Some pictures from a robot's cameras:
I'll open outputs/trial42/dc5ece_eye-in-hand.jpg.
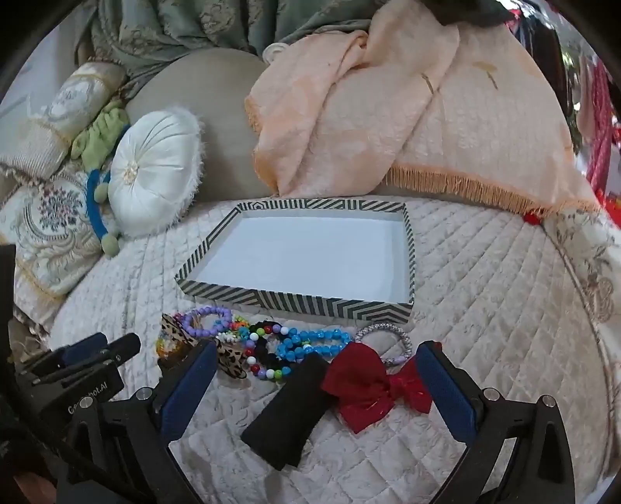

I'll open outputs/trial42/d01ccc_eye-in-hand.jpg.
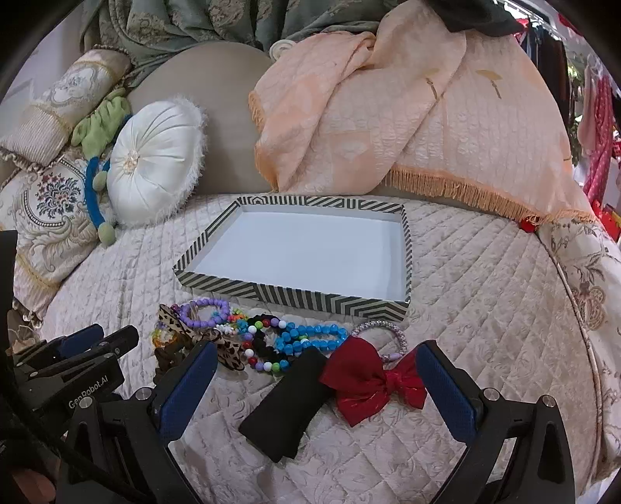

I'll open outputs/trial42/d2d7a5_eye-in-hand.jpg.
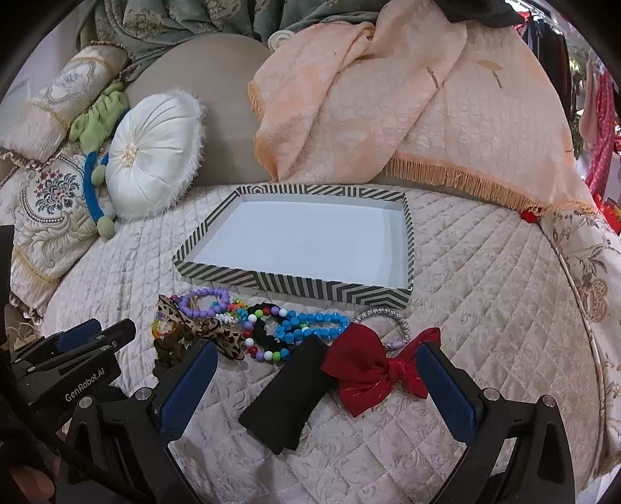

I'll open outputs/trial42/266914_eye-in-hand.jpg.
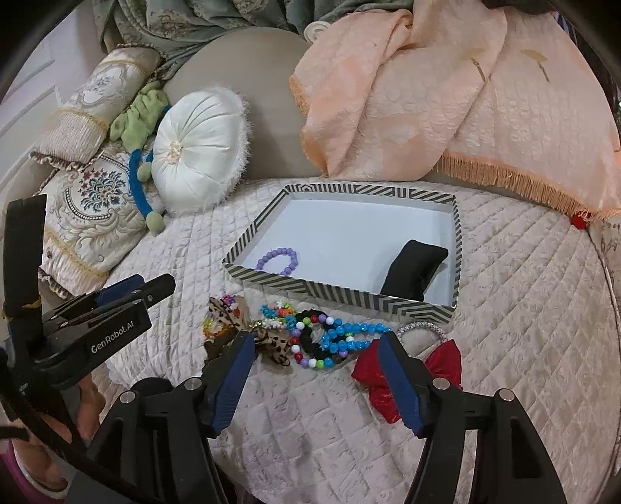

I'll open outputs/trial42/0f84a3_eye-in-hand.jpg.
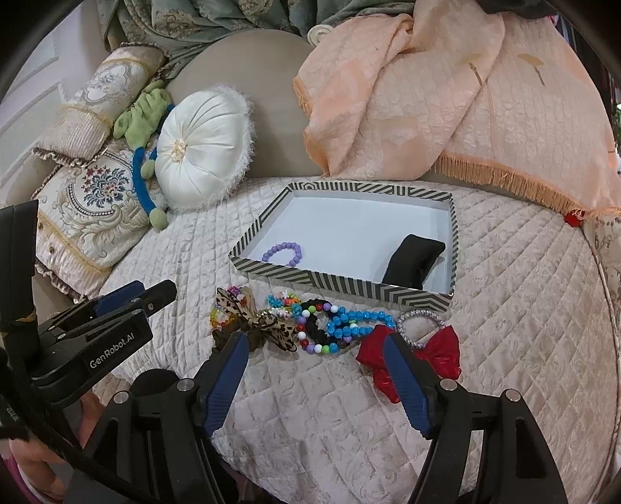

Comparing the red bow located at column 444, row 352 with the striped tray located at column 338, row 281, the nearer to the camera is the red bow.
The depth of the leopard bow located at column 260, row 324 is 28.0 cm.
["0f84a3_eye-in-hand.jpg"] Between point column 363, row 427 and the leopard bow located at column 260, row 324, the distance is 16.7 cm.
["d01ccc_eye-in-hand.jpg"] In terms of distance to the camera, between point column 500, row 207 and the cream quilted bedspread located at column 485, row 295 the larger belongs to point column 500, row 207.
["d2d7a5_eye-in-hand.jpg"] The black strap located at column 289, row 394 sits 17.1 cm from the camera.
